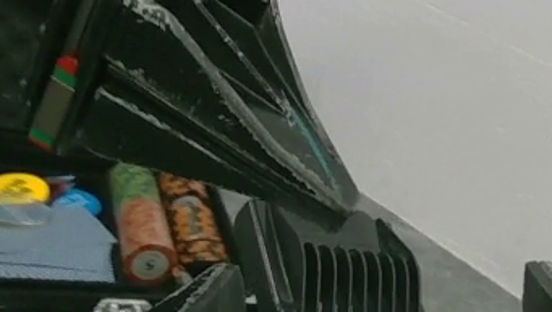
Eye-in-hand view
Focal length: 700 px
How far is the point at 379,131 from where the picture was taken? About 32.4 inches.
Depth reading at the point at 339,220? Somewhere near 7.8 inches.
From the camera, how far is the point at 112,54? Close to 7.8 inches.
